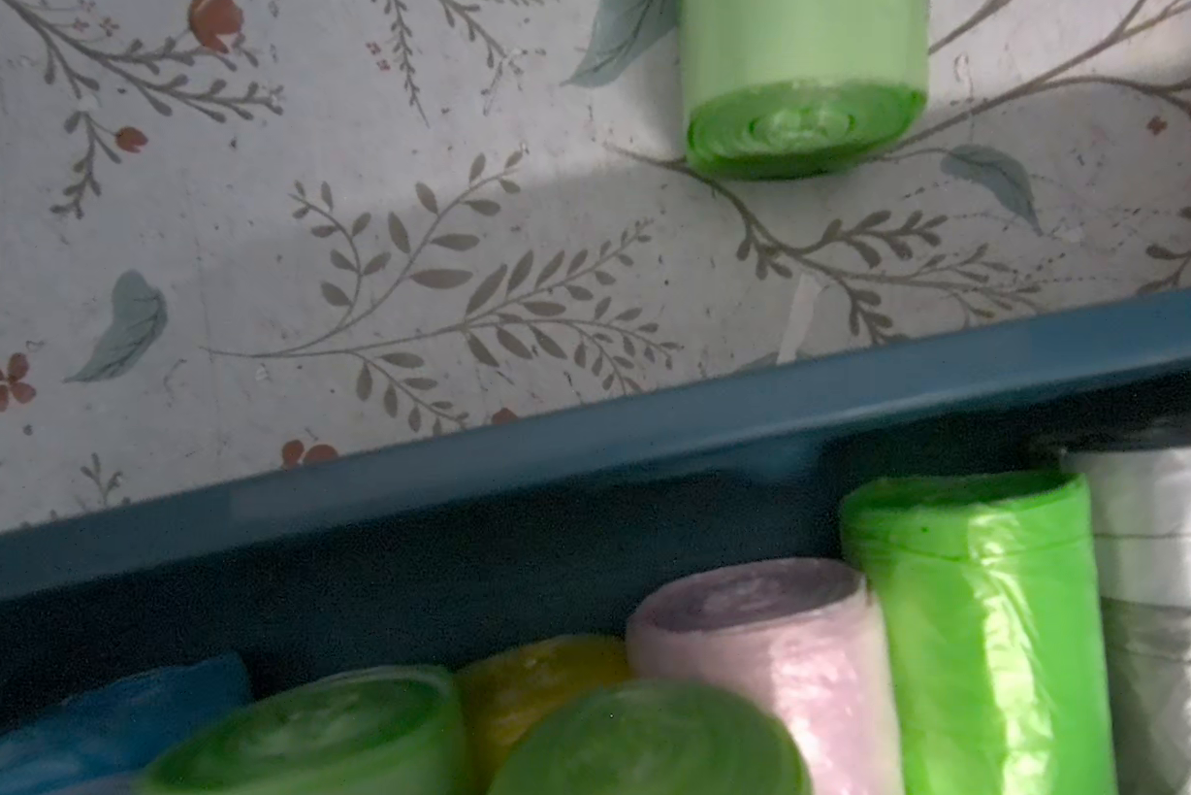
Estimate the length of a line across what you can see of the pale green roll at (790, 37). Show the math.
Physical size ≈ 4.2 cm
Edge pixels: (681, 37), (925, 37)
Apparent size = 925 - 681 = 244 px
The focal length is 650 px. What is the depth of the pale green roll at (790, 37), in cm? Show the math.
Distance = focal length * physical size / apparent size = 650 * 4.2 / 244 = 11.2 cm
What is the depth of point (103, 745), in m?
0.11
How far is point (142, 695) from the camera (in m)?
0.12
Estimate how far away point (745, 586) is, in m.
0.13
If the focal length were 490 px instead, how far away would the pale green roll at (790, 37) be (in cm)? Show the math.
Distance = focal length * physical size / apparent size = 490 * 4.2 / 244 = 8.4 cm
